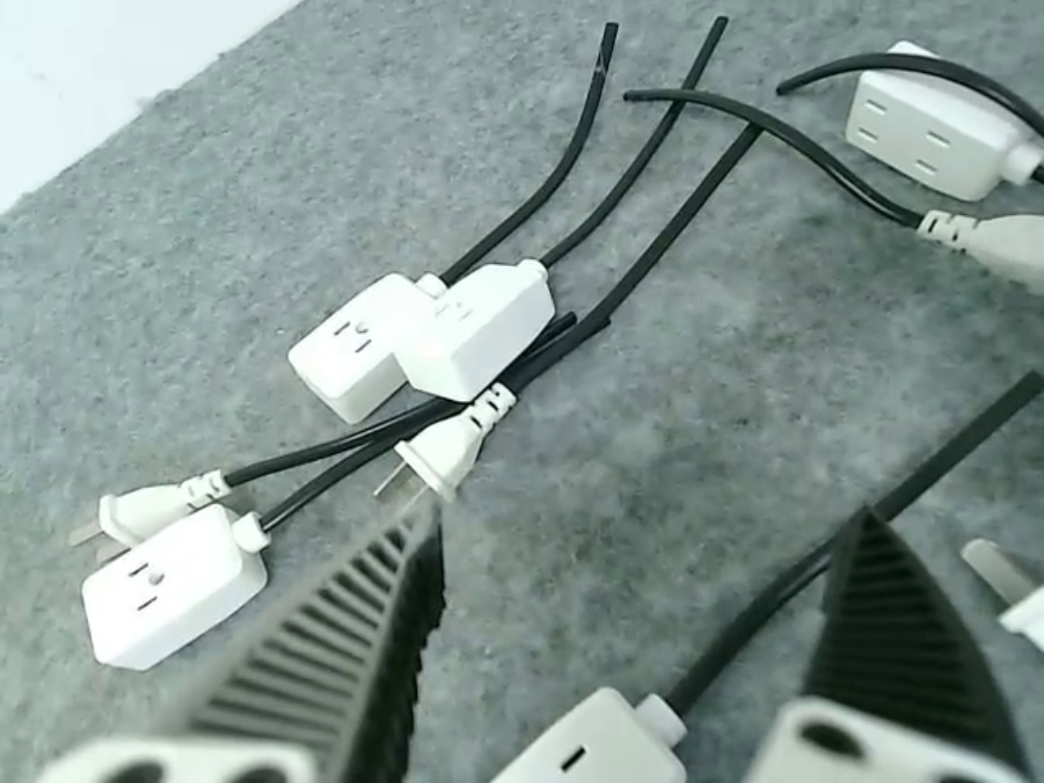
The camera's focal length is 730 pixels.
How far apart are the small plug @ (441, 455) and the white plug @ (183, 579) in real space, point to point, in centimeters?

8.2 cm

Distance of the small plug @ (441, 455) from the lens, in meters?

0.218 m

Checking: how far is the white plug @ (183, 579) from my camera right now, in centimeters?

21.3 cm

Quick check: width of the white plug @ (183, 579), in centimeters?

3.2 cm

